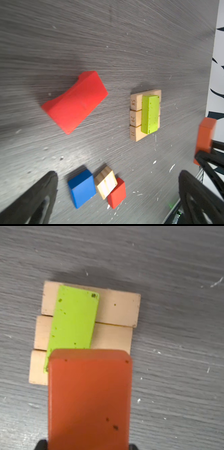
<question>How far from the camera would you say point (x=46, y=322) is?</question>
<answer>16.6 centimetres</answer>
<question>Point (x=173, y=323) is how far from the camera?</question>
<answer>18.5 centimetres</answer>
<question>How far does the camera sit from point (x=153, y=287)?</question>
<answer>18.1 centimetres</answer>
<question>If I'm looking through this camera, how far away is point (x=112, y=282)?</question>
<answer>17.9 centimetres</answer>
